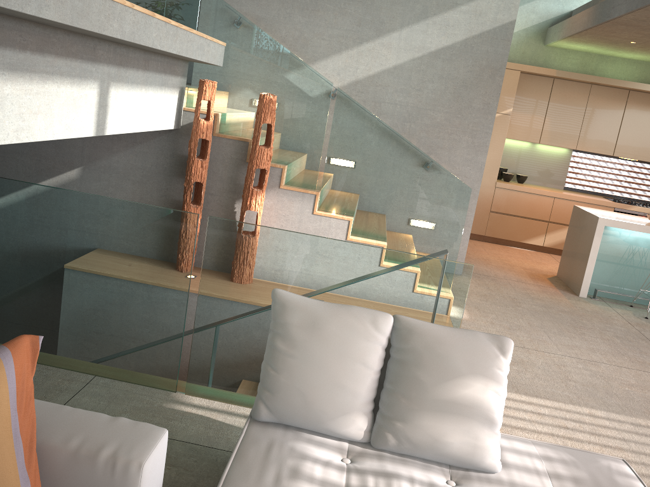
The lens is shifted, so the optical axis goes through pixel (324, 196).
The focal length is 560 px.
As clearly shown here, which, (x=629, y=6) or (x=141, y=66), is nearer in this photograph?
(x=141, y=66)

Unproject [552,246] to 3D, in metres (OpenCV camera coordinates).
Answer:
(3.29, 0.73, 8.10)

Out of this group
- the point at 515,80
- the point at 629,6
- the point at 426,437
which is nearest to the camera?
the point at 426,437

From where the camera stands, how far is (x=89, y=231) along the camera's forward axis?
2885mm

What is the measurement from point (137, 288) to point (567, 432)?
2.55m

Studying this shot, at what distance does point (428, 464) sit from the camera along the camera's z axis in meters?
2.08

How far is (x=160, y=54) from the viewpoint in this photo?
413cm

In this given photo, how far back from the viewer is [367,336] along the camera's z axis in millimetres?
2126

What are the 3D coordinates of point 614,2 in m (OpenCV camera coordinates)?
(3.02, -2.02, 5.86)

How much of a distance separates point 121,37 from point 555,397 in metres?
3.41

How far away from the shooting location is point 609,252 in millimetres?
6189

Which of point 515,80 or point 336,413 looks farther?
point 515,80

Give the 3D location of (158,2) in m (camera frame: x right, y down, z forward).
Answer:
(-1.11, -1.30, 3.74)

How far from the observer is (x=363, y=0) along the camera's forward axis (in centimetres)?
589

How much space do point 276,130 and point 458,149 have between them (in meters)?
2.19

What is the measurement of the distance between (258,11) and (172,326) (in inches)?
161

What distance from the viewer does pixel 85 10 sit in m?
2.51

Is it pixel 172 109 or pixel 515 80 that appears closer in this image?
pixel 172 109

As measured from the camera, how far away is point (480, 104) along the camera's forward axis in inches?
233

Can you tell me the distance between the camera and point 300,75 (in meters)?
4.76

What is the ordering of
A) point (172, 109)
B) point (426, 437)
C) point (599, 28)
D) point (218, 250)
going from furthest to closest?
1. point (599, 28)
2. point (172, 109)
3. point (218, 250)
4. point (426, 437)

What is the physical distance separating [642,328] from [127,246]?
4.90 metres

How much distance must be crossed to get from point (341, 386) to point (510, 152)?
7.17 metres
